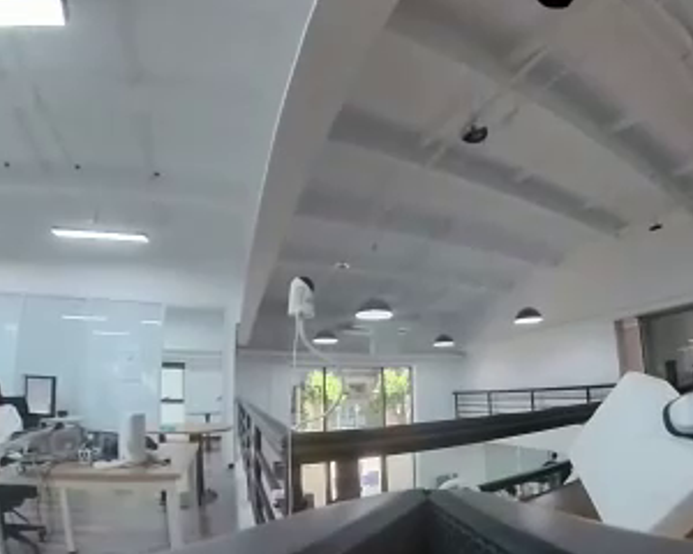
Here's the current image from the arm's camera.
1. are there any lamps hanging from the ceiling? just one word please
yes
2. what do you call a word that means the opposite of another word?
it's called an antonym.
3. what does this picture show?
it's a bright indoor space with a high white ceiling, hanging lamps, dark railings and a cluttered desk on the left.
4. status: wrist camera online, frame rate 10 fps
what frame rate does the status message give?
10 fps
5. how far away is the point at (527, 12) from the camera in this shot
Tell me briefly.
I'd estimate 1.96 metres.
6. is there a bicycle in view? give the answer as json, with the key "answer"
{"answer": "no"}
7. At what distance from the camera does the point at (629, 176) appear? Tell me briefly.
The depth is 3.15 metres.
